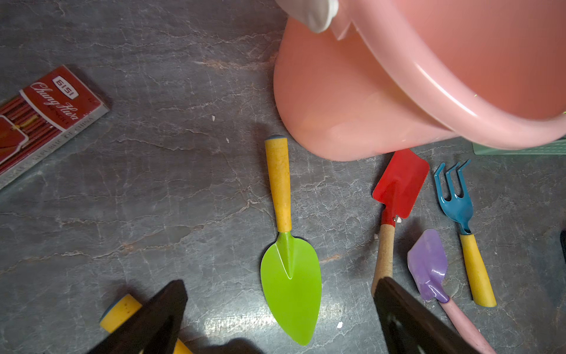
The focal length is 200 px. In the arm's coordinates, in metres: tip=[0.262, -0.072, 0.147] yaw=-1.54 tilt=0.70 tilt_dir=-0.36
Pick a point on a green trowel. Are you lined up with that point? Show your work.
Green trowel: pixel (291, 282)
Spot straight below the gripper: (243, 244)
Offset right in the picture ≈ 0.057 m
Offset up in the picture ≈ -0.043 m
Picture right, in the arm's axes = (cos(yaw), sin(yaw)) = (cos(-1.54), sin(-1.54)) = (0.031, -1.000)
Picture up, in the arm's axes = (-sin(yaw), cos(yaw)) = (1.000, 0.031)
Move = offset right × picture right + offset up × picture up = 0.057 × (0.031, -1.000) + (-0.043) × (1.000, 0.031) = (-0.041, -0.058) m
New position = tip + move = (0.262, -0.072) + (-0.041, -0.058) = (0.221, -0.130) m
Length of the move = √((-0.041)² + (-0.058)²) = 0.071 m
Lined up (within 0.02 m)? 0.071 ≥ 0.02, so no
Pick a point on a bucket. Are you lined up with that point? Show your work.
Bucket: pixel (413, 74)
Spot straight below the gripper: (243, 244)
Offset right in the picture ≈ 0.042 m
Offset up in the picture ≈ 0.084 m
Picture right, in the arm's axes = (cos(yaw), sin(yaw)) = (cos(-1.54), sin(-1.54)) = (0.031, -1.000)
Picture up, in the arm's axes = (-sin(yaw), cos(yaw)) = (1.000, 0.031)
Move = offset right × picture right + offset up × picture up = 0.042 × (0.031, -1.000) + 0.084 × (1.000, 0.031) = (0.085, -0.039) m
New position = tip + move = (0.262, -0.072) + (0.085, -0.039) = (0.347, -0.111) m
Length of the move = √(0.085² + (-0.039)²) = 0.094 m
Lined up (within 0.02 m)? 0.094 ≥ 0.02, so no
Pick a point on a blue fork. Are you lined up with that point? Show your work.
Blue fork: pixel (457, 207)
Spot straight below the gripper: (243, 244)
Offset right in the picture ≈ 0.350 m
Offset up in the picture ≈ 0.039 m
Picture right, in the arm's axes = (cos(yaw), sin(yaw)) = (cos(-1.54), sin(-1.54)) = (0.031, -1.000)
Picture up, in the arm's axes = (-sin(yaw), cos(yaw)) = (1.000, 0.031)
Move = offset right × picture right + offset up × picture up = 0.350 × (0.031, -1.000) + 0.039 × (1.000, 0.031) = (0.050, -0.349) m
New position = tip + move = (0.262, -0.072) + (0.050, -0.349) = (0.312, -0.421) m
Length of the move = √(0.050² + (-0.349)²) = 0.353 m
Lined up (within 0.02 m)? 0.353 ≥ 0.02, so no
